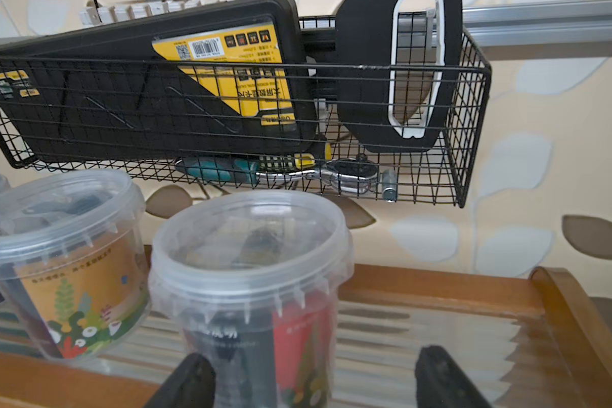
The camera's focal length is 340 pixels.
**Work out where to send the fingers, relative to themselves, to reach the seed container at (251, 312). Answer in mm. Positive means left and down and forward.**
(17, -13, 8)

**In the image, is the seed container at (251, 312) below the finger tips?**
no

